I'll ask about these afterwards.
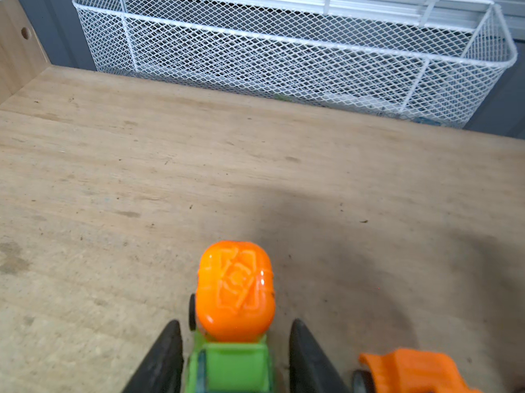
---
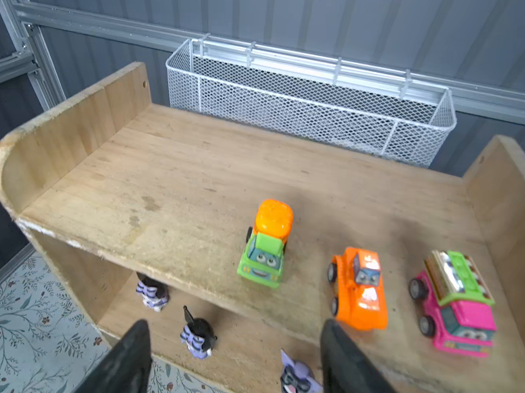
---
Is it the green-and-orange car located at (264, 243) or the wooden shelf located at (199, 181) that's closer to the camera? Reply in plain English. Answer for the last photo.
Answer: The green-and-orange car is closer.
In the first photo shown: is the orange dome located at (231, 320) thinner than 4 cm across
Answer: Yes
